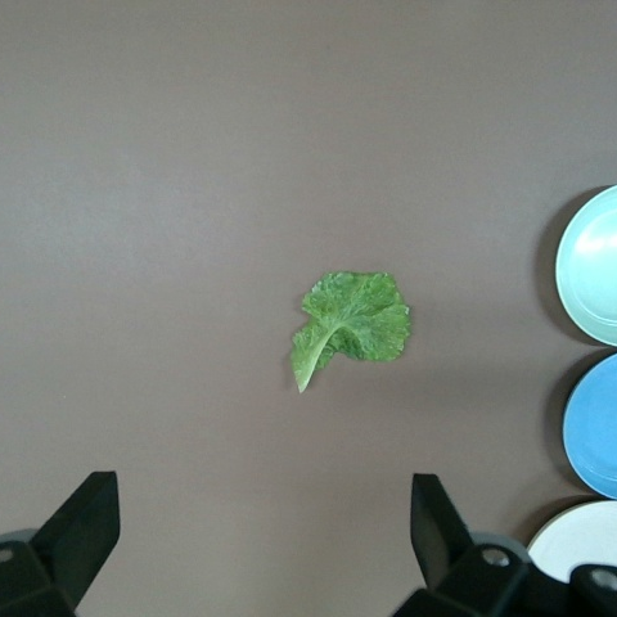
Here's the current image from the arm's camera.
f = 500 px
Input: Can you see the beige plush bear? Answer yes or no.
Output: no
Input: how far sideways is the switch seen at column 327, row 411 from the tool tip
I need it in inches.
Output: no switch visible
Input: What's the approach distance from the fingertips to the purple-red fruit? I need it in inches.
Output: not in frame
